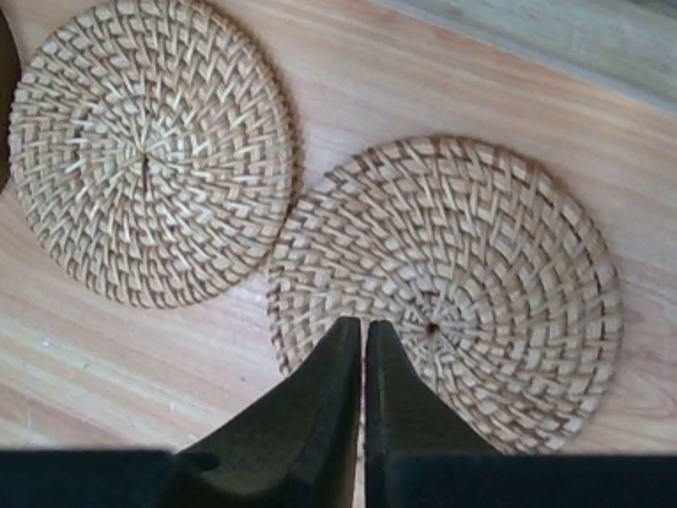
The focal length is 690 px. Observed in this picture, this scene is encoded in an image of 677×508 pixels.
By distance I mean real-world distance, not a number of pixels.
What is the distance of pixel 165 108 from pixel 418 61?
0.080m

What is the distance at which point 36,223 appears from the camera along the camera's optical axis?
23.8 centimetres

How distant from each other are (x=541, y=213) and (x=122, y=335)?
5.80 inches

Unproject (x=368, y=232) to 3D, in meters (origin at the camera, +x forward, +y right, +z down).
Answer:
(0.204, 0.009, -0.006)

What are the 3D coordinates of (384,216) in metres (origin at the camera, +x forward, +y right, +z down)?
(0.203, 0.014, -0.011)

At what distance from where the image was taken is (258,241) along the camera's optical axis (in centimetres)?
21.5

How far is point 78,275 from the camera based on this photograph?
0.237m

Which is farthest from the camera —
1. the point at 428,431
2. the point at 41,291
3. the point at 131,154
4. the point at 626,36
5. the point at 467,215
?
the point at 41,291

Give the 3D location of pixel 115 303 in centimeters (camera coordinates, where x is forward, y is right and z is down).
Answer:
(24.1, -7.6, 1.7)

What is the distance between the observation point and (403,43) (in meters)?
0.196

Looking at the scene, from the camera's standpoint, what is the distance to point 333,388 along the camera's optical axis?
0.336 feet

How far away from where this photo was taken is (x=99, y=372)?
249 millimetres

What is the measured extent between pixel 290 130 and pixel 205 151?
0.027m

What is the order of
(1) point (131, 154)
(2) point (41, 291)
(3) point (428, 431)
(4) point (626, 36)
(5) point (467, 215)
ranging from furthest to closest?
(2) point (41, 291) > (1) point (131, 154) > (5) point (467, 215) > (4) point (626, 36) > (3) point (428, 431)

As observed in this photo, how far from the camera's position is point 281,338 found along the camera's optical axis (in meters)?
0.220

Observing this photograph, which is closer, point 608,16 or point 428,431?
point 428,431

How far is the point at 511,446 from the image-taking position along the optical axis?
0.204 metres

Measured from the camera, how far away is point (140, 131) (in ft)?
0.723

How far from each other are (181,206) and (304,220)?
41mm

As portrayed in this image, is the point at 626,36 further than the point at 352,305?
No

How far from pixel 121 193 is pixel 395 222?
0.090 meters

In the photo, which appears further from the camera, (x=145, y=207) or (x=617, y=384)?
(x=145, y=207)

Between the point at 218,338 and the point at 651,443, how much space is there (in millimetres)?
139
